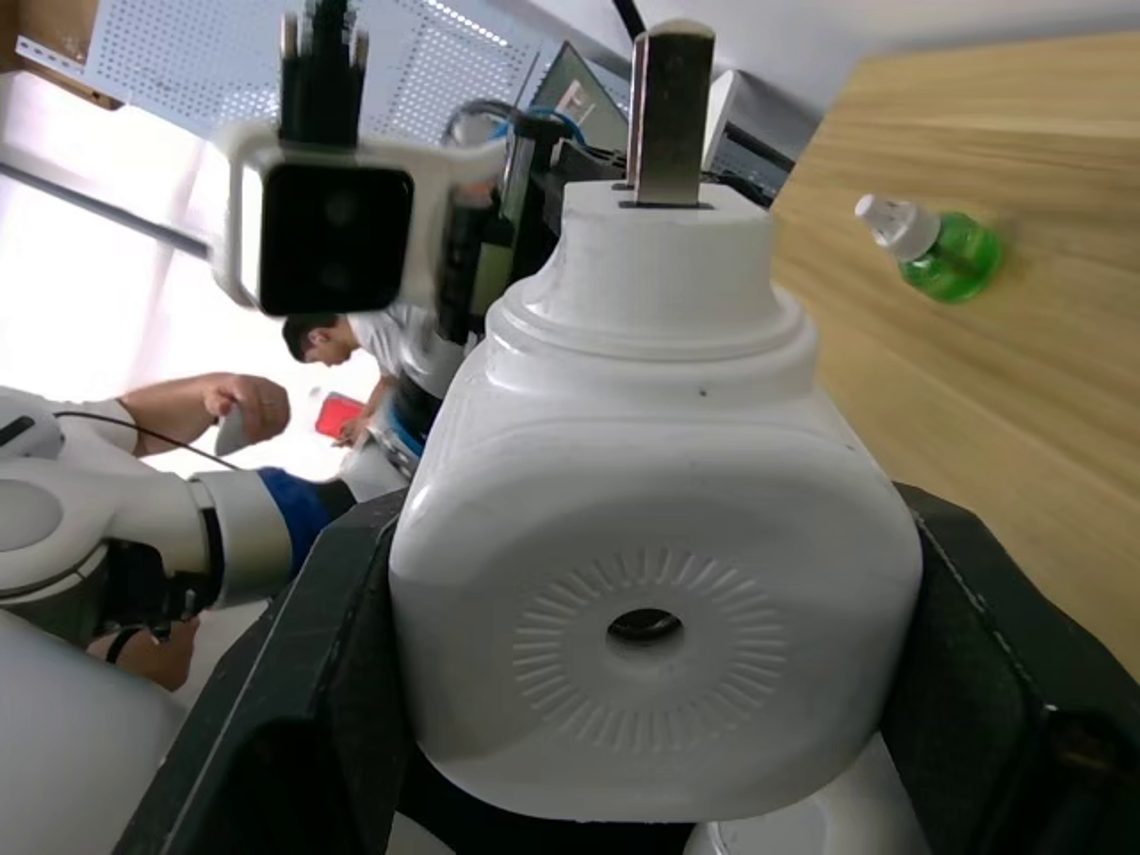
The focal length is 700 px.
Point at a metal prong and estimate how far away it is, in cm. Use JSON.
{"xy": [679, 45], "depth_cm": 7.0}
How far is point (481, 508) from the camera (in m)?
0.065
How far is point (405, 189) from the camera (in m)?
0.179
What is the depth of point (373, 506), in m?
0.085
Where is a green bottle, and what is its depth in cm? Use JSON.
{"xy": [948, 253], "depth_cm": 35.9}
